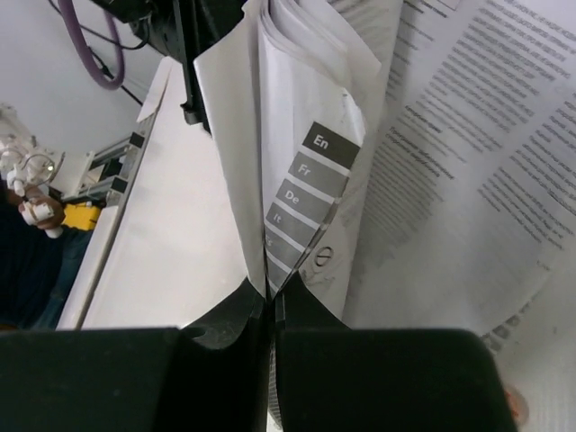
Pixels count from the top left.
- How far is point column 500, row 305 from me, looking through this camera?
A) 4.9 inches B) 8.4 inches
- B
- So how far away from us is point column 292, row 256 in this picture?
A) 8.3 inches B) 2.1 inches C) 1.0 inches D) 4.1 inches
- D
- Tell me how far into the scene point column 36, row 40 sits, measured from the camera.
A) 72.9 inches B) 122.6 inches C) 43.3 inches
- C
- How far off is point column 262, row 403 from whoever took this picture?
A) 1.4 inches B) 2.7 inches
- B
- Relative to the camera, is point column 113, row 125 farther off than point column 148, row 361?
A) Yes B) No
- A
- Less than 38 inches from the camera: is that where point column 103, row 136 is?
A) Yes B) No
- B
- Estimate the true distance between point column 262, row 403 and point column 500, row 305.
A) 7.7 inches B) 15.1 inches C) 3.9 inches
- A
